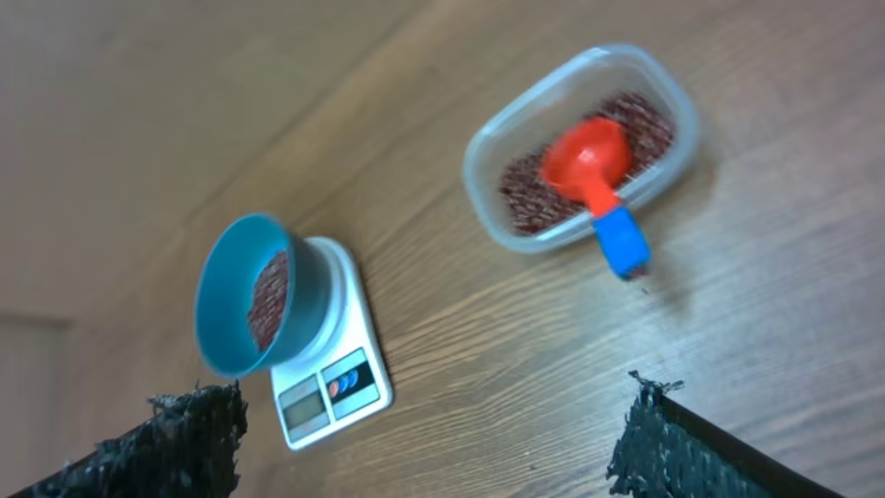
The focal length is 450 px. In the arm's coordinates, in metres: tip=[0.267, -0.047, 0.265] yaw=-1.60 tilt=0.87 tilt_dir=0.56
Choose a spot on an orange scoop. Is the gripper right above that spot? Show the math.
Orange scoop: pixel (585, 166)
Going straight down, the gripper lands at: (654, 380)
Gap right in the image ≈ -0.022 m
Gap up in the image ≈ 0.150 m
Image right, in the arm's axes = (cos(yaw), sin(yaw)) = (cos(-1.60), sin(-1.60)) = (-0.029, -1.000)
Image up, in the arm's axes = (-sin(yaw), cos(yaw)) = (1.000, -0.029)
Move = gap right × image right + gap up × image up = -0.022 × (-0.029, -1.000) + 0.150 × (1.000, -0.029) = (0.151, 0.018) m
Goal = tip + move = (0.267, -0.047) + (0.151, 0.018) = (0.418, -0.029) m
Length of the move = √(0.151² + 0.018²) = 0.152 m
Lined up (within 0.02 m)? 0.152 ≥ 0.02, so no
